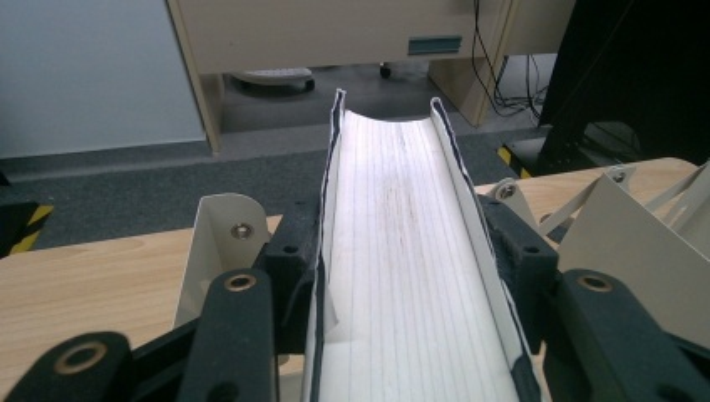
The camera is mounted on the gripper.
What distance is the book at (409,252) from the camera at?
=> The camera is 88 mm from the book at (409,252).
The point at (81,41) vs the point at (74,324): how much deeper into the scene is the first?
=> 834 mm, approximately.
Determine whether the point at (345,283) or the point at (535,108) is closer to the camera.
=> That's the point at (345,283).
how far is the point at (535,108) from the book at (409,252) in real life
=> Roughly 2002 mm in a straight line.
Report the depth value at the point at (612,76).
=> Its depth is about 1231 mm.
